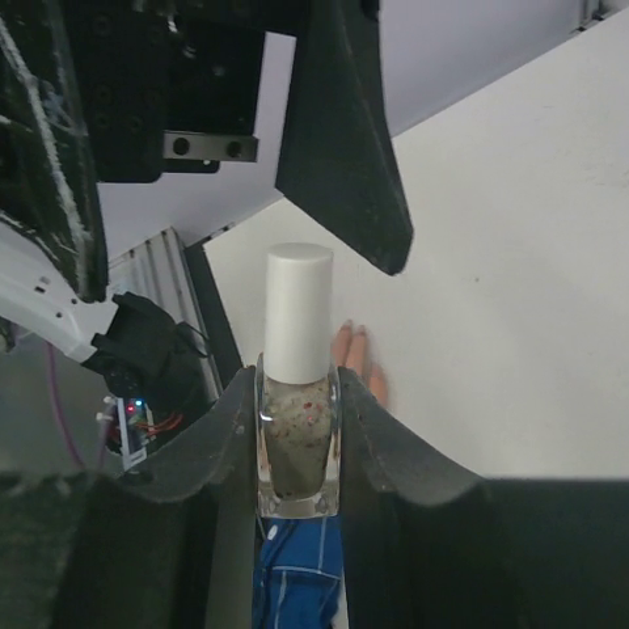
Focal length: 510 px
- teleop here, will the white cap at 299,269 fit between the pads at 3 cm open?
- Yes
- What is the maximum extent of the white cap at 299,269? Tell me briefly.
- Estimated 3.3 cm.
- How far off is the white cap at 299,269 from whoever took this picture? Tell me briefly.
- Around 11.3 cm.
